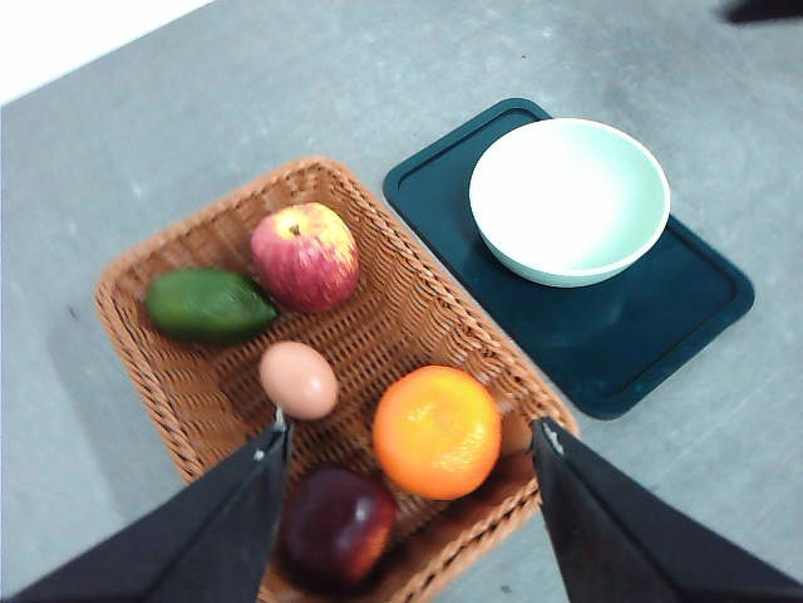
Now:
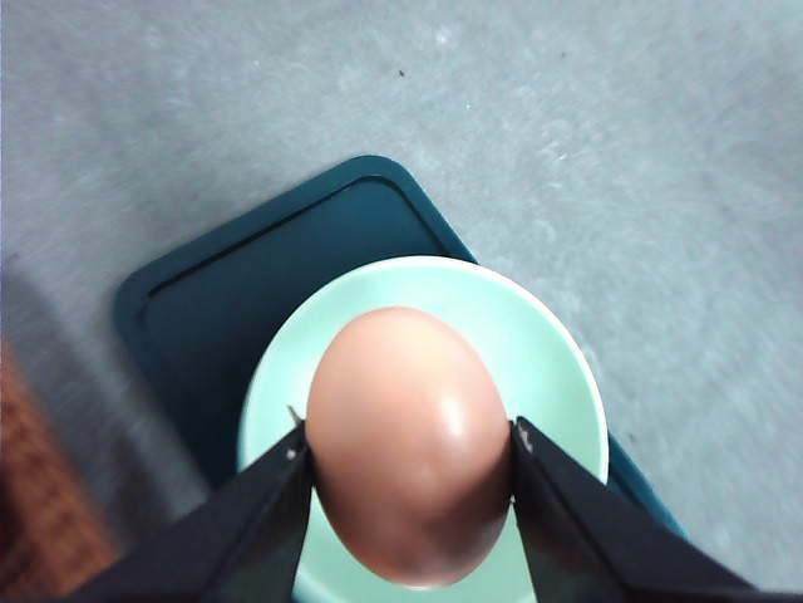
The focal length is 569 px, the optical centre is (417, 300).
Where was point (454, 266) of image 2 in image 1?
[569, 122]
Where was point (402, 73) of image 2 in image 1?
[524, 56]
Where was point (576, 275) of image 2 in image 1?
[653, 147]
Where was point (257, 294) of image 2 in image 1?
[456, 175]
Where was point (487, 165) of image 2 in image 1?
[585, 95]
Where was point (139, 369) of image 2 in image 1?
[400, 214]
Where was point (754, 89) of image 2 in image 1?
[771, 27]
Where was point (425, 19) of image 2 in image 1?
[535, 25]
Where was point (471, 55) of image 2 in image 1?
[566, 39]
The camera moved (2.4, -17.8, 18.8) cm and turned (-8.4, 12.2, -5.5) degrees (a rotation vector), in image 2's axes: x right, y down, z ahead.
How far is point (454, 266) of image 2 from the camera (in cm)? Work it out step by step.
Same point in image 1: (569, 122)
Lens distortion: small
With the camera's turn undone = (569, 122) rotated by (8.4, -12.2, 5.5) degrees = (470, 44)
Parallax in y = 44 - 266 = -222 px
Pixels from centre = 44 - 300 = -256 px
Depth = (focal length * move down - pixels from centre * move ahead) / parallax = (569 * (-17.8) - (-256) * 18.8) / (-222) = (-10128.2 - (-4812.8)) / (-222) = -5315.4 / (-222) = 23.9 cm
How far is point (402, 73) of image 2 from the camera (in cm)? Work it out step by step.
Same point in image 1: (524, 56)
Lens distortion: small
With the camera's turn undone = (524, 56) rotated by (8.4, -12.2, 5.5) degrees = (433, -37)
Parallax in y = -37 - 73 = -110 px
Pixels from centre = -37 - 300 = -337 px
Depth = (focal length * move down - pixels from centre * move ahead) / parallax = (569 * (-17.8) - (-337) * 18.8) / (-110) = (-10128.2 - (-6335.6)) / (-110) = -3792.6 / (-110) = 34.5 cm
